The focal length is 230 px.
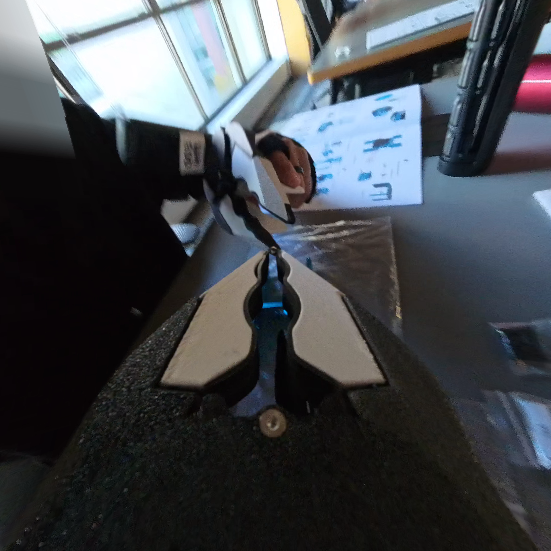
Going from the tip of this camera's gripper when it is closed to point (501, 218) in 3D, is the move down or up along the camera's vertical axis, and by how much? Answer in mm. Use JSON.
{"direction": "up", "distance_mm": 44}

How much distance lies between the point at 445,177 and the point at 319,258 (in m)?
0.199

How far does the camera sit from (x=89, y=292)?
292 millimetres

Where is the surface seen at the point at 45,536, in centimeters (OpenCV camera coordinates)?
(-3.9, 4.5, 4.0)

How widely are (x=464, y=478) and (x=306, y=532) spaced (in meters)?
0.034

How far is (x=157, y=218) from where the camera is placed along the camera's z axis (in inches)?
15.29

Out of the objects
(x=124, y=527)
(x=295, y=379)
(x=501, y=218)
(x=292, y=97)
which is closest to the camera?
(x=124, y=527)

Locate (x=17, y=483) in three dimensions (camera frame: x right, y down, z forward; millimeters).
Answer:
(-342, 276, 306)

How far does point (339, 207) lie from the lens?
0.329m

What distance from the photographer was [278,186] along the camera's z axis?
0.177 metres

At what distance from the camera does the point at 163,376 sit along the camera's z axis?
65mm

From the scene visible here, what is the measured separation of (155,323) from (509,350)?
0.353 m

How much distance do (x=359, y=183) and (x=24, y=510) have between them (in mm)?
515

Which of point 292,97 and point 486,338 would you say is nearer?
point 486,338

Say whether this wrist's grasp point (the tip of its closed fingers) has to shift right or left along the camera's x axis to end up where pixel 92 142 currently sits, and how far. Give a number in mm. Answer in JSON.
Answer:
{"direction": "left", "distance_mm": 238}

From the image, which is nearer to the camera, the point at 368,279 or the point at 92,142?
the point at 368,279

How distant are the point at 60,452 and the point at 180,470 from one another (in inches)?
15.99

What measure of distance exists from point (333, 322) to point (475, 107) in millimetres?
313

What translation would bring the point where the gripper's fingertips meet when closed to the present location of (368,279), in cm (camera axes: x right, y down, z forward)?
(9.9, 1.9, 9.1)

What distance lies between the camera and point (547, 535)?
116 millimetres

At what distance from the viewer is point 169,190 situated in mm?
416

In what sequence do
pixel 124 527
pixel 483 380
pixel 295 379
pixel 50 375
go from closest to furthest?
pixel 124 527, pixel 295 379, pixel 483 380, pixel 50 375

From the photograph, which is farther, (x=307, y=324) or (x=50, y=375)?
(x=50, y=375)

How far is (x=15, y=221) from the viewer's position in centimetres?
23.3

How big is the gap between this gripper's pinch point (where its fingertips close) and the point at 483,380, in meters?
0.171

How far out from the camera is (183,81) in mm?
2284

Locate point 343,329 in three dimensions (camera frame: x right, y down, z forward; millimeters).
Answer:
(24, 19, 80)
